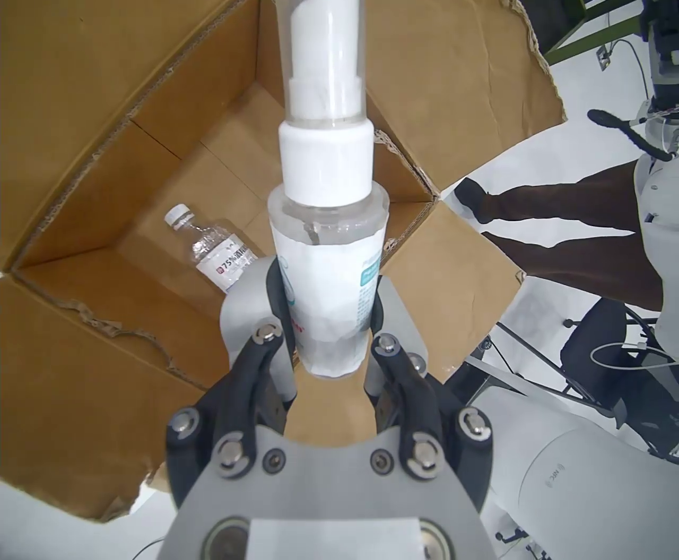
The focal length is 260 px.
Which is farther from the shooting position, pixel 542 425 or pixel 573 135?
pixel 573 135

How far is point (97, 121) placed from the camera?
0.158m

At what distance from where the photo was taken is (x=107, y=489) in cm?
11.9

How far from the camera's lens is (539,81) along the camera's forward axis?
0.588 feet

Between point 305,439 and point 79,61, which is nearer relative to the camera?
point 79,61

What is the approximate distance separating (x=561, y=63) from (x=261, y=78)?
191.2 cm

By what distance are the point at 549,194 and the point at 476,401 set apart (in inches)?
30.19

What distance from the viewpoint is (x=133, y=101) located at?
16.7cm

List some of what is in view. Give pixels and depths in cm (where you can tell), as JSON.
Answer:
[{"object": "clear bottle", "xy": [212, 255]}, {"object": "spray bottle", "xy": [327, 255], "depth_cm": 7.4}]

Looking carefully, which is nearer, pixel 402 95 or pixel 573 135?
pixel 402 95

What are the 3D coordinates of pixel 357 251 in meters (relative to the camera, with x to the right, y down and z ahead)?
(0.008, -0.009, 0.075)

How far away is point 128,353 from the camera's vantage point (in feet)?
0.663

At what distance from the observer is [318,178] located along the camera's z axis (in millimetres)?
65

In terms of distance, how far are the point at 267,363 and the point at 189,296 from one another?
32.5 cm

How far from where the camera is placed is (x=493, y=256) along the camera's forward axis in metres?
0.254

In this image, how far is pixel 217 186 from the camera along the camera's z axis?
0.333 m

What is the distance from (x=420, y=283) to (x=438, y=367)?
0.083 meters

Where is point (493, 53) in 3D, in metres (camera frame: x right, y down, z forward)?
(0.124, -0.173, 0.176)
